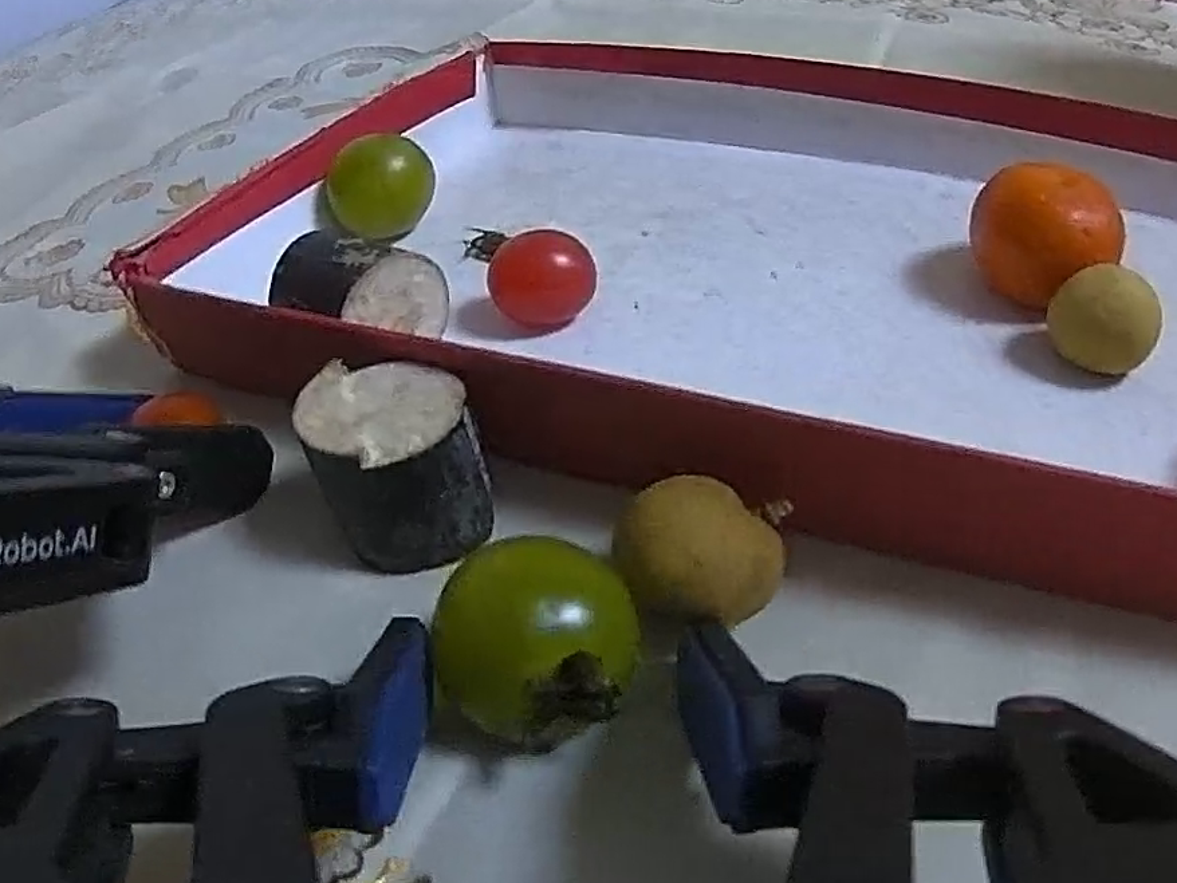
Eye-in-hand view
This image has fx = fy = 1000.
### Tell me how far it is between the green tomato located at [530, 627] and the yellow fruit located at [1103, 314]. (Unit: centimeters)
16.2 centimeters

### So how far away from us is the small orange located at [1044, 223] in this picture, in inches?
9.0 inches

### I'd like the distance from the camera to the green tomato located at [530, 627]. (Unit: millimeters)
136 millimeters

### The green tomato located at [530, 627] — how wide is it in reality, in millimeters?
31 millimeters

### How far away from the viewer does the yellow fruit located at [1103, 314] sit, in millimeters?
211 millimeters

